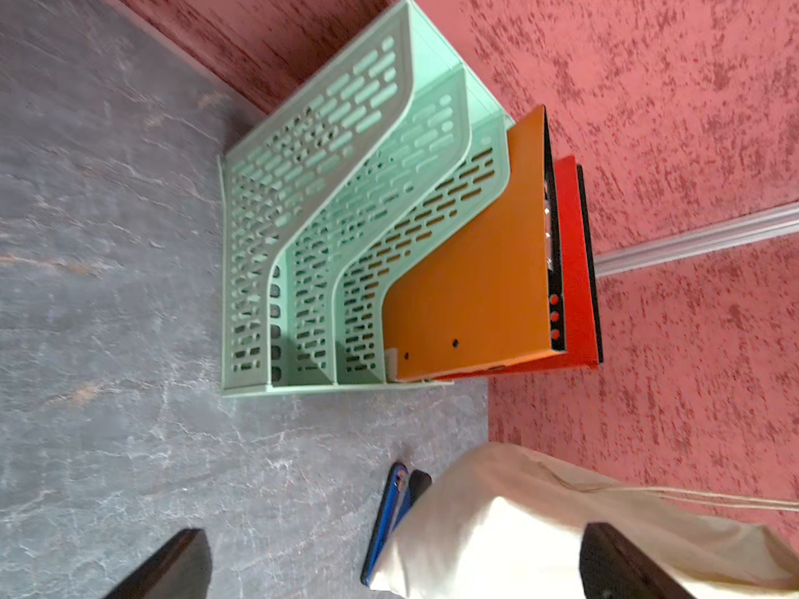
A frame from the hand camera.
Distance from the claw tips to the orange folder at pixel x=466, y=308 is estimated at 32.5 centimetres.
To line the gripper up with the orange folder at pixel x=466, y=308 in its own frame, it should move 7.4 centimetres right and 8.1 centimetres down.
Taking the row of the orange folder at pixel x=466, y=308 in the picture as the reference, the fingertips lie below it.
